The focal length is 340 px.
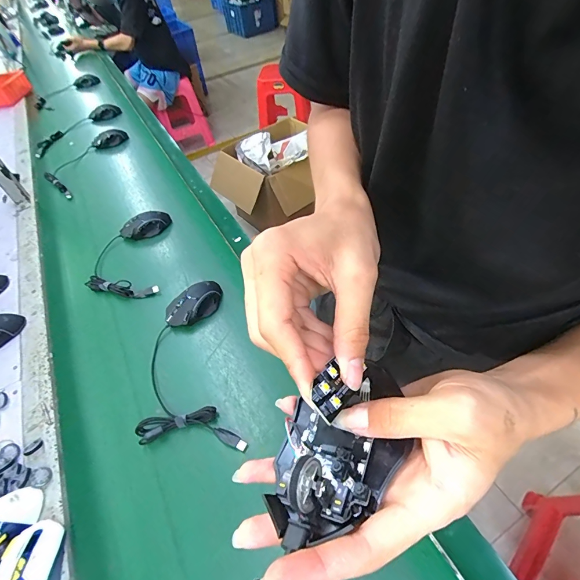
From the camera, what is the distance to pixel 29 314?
2.285ft

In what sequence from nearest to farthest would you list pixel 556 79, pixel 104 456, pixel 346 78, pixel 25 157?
pixel 556 79 < pixel 346 78 < pixel 104 456 < pixel 25 157

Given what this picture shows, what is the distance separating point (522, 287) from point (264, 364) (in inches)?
15.99

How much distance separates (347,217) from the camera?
20.8cm

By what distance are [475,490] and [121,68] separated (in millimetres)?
2567

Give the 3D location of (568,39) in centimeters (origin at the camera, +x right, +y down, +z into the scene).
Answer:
(12.8, -11.6, 15.6)

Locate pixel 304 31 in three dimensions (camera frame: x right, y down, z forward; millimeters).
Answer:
(13, -230, 302)

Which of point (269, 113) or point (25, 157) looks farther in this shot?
point (269, 113)

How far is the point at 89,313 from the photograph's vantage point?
694 mm

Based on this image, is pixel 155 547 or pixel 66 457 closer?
pixel 155 547

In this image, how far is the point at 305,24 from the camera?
29.7 cm

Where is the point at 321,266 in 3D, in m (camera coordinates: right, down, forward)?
(0.018, -0.013, 0.194)

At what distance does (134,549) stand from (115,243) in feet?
2.04

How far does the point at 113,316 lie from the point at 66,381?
0.14 m

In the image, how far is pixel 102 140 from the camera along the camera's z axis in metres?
1.16

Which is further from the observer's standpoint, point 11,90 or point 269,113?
point 269,113

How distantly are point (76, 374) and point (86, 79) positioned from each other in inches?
64.31

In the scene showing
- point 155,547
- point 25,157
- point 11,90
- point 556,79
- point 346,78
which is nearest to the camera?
point 556,79

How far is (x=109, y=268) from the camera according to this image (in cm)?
75.1

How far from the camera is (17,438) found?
53.2cm

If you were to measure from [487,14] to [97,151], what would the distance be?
4.208ft

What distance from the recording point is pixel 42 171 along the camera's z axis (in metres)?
1.04

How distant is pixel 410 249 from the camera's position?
0.26m
